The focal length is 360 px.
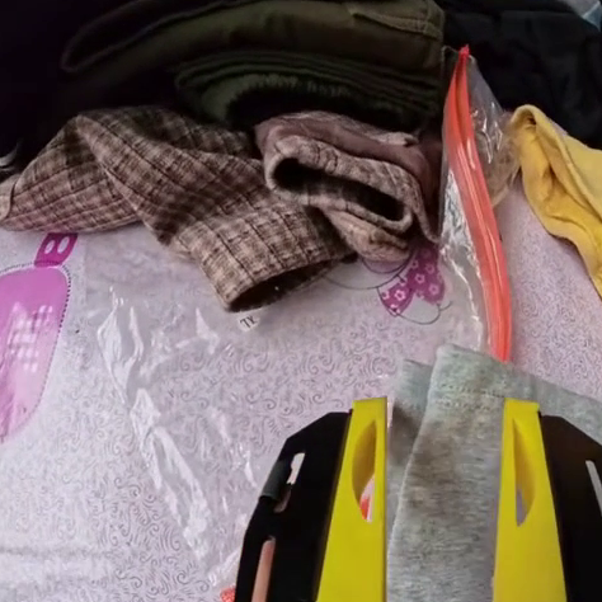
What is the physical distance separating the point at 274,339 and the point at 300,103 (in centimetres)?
22.8

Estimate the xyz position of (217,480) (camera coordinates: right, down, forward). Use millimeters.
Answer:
(-68, 124, 241)

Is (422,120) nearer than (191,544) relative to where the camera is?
No

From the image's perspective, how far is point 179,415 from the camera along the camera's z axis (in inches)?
10.66

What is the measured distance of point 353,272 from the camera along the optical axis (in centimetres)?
32.9

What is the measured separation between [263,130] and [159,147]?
9.0cm

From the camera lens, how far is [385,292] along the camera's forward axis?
316mm

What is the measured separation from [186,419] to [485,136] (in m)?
0.387

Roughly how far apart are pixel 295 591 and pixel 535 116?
20.32 inches

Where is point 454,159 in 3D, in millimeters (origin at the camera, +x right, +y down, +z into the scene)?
(123, -133, 294)

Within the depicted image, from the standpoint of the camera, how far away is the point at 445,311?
303 mm

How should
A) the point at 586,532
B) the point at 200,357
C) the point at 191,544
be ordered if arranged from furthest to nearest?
the point at 200,357
the point at 191,544
the point at 586,532

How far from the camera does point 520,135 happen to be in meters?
0.397

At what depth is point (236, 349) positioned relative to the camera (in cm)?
29.7

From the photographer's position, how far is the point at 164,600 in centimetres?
19.8

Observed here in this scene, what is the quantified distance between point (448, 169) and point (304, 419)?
0.808 feet

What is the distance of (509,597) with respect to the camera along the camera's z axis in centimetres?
4.2

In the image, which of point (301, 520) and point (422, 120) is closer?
point (301, 520)

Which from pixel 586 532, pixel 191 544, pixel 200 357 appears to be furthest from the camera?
pixel 200 357

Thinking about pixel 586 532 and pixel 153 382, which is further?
pixel 153 382

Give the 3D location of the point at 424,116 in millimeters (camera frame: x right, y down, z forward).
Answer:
(121, -217, 376)

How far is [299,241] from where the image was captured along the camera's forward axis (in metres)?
0.289

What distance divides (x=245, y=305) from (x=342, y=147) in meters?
0.141
